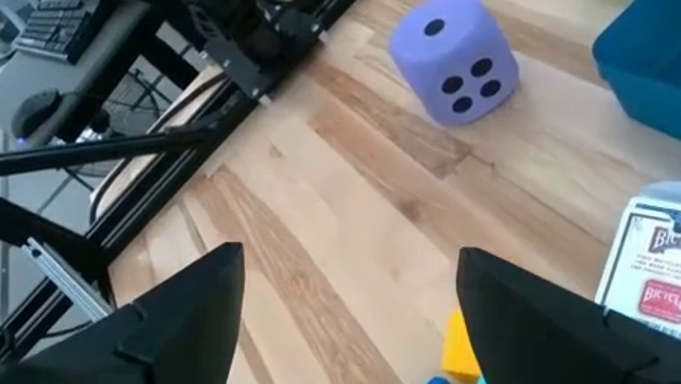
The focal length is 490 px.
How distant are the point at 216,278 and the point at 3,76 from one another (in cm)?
138.3

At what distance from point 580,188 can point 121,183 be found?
0.602 metres

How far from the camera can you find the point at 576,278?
33.1 centimetres

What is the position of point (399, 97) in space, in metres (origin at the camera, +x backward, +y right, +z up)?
(-0.495, 0.058, 0.095)

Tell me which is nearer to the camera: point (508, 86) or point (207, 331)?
point (207, 331)

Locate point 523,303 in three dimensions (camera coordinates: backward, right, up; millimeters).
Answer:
(-82, 29, -18)

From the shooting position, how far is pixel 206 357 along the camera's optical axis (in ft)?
0.259

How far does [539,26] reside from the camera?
0.444m

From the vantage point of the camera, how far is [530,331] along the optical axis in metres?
0.080

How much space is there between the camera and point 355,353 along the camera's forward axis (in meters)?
0.389

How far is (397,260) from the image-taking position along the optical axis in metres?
0.409

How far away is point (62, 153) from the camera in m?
0.526

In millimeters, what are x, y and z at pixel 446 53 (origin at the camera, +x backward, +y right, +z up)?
(-376, 79, 105)

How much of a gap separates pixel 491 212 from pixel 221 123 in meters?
0.371

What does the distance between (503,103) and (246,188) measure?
289mm

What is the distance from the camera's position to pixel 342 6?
61.6cm

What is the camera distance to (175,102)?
74.3 centimetres

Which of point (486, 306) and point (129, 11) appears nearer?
point (486, 306)

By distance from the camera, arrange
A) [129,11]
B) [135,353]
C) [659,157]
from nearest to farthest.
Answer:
1. [135,353]
2. [659,157]
3. [129,11]

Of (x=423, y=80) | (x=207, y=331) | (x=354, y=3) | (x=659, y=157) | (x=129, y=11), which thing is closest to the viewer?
(x=207, y=331)

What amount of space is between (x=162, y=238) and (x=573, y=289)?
46.3 cm

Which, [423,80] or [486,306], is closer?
[486,306]

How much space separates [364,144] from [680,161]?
25.4 cm
